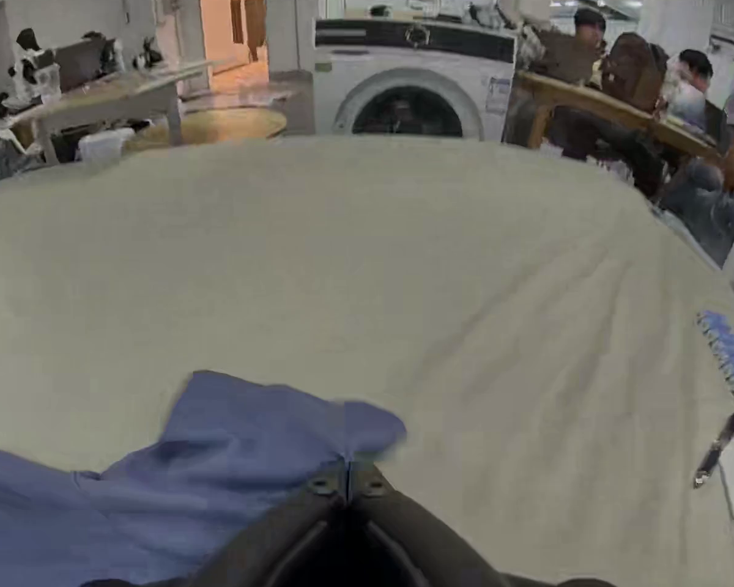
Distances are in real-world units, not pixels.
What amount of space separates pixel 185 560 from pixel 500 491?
186mm

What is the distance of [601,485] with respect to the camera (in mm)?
185

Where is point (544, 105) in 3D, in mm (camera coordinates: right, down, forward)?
(566, -598, 916)

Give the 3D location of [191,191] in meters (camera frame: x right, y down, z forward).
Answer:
(-0.277, -0.168, 0.497)

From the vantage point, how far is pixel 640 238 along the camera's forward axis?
1.526 feet

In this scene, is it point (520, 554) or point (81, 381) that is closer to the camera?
point (520, 554)

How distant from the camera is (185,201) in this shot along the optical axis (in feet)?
1.531

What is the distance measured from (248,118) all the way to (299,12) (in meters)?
4.499

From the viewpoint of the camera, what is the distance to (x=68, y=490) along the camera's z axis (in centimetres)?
12.6

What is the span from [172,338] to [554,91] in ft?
3.689

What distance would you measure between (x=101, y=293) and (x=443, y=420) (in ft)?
1.182

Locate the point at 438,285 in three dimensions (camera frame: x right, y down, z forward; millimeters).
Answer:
(69, -8, 333)

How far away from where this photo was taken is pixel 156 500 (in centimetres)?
13.4

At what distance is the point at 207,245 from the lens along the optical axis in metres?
0.373

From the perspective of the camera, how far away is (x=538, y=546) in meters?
0.158

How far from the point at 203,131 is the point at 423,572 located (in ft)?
5.494

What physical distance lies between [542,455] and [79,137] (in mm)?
3875

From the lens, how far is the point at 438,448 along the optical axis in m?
0.209

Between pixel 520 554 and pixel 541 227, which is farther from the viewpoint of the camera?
pixel 541 227

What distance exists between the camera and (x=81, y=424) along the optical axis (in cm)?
19.3

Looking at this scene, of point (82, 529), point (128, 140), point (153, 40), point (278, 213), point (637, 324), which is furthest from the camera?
point (153, 40)

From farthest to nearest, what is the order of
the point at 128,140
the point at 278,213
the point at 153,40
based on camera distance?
the point at 153,40, the point at 128,140, the point at 278,213

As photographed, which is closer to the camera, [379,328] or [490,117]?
[379,328]
